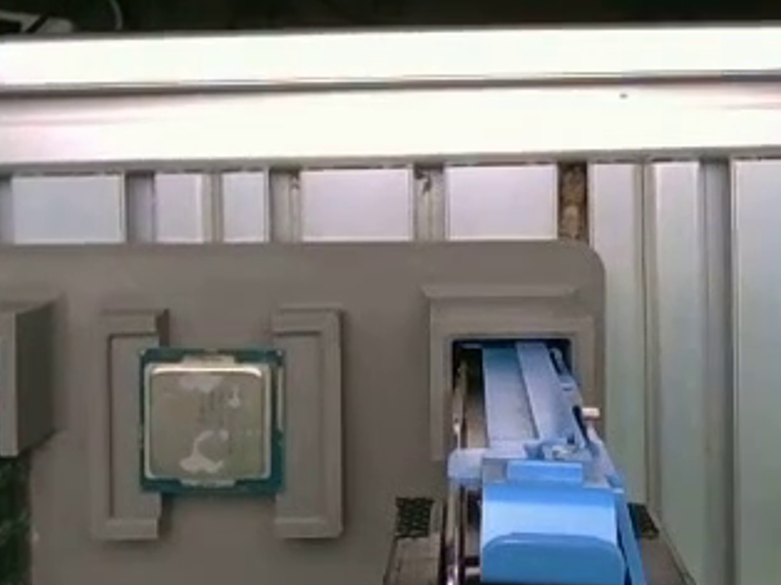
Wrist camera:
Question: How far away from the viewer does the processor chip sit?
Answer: 25.3 centimetres.

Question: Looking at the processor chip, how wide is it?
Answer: 3.5 centimetres.

